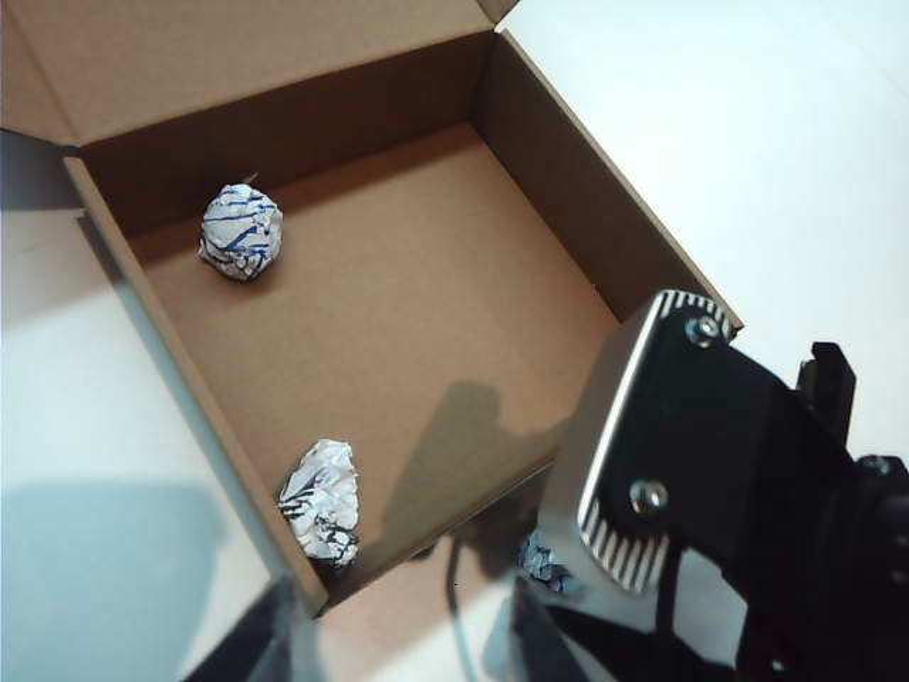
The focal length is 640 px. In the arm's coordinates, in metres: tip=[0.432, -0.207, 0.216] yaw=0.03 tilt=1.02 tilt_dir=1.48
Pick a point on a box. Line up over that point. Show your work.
Box: pixel (425, 311)
Where the gripper would land: (347, 657)
Offset right in the image ≈ 0.021 m
Offset up in the image ≈ 0.150 m
Image right, in the arm's axes = (cos(yaw), sin(yaw)) = (cos(0.03), sin(0.03)) = (1.000, 0.030)
Image up, in the arm's axes = (-sin(yaw), cos(yaw)) = (-0.030, 1.000)
Move = offset right * image right + offset up * image up = 0.021 * (1.000, 0.030) + 0.150 * (-0.030, 1.000) = (0.017, 0.151) m
Goal = tip + move = (0.432, -0.207) + (0.017, 0.151) = (0.449, -0.056) m
Length of the move = sqrt(0.017^2 + 0.151^2) = 0.152 m
Lined up before the move (within 0.02 m)? 0.152 >= 0.02, so no
